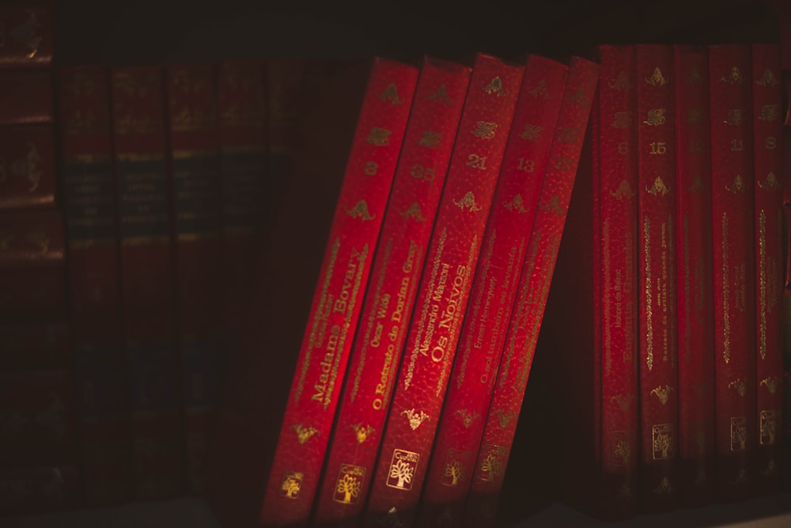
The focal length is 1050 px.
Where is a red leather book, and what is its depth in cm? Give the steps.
Pixel: (599, 308)
Opposite edges: (590, 514), (609, 45)
Size in pixels = √((609 - 590)² + (514 - 45)²) = 469 px
True size ≈ 21.0 cm
Depth = focal length · true size / size in pixels = 1050 · 21.0 / 469 = 47.0 cm
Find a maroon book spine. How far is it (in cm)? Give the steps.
Pixel: (148, 279)
Opposite edges: (135, 70), (157, 494)
Size in pixels = √((157 - 135)² + (494 - 70)²) = 425 px
True size ≈ 19.6 cm
Depth = focal length · true size / size in pixels = 1050 · 19.6 / 425 = 48.4 cm
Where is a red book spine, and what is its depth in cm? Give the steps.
Pixel: (618, 277)
Opposite edges: (615, 46), (618, 514)
Size in pixels = √((618 - 615)² + (514 - 46)²) = 468 px
True size ≈ 20.9 cm
Depth = focal length · true size / size in pixels = 1050 · 20.9 / 468 = 46.9 cm
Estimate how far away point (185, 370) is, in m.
0.49
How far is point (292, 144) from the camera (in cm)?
49.8
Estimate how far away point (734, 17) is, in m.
0.53
